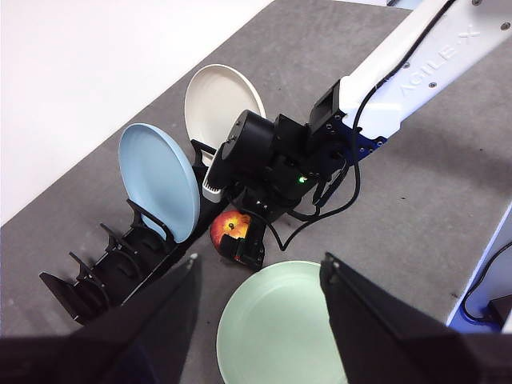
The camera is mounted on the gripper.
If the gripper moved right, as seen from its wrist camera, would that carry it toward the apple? no
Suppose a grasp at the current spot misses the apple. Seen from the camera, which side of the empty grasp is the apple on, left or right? left
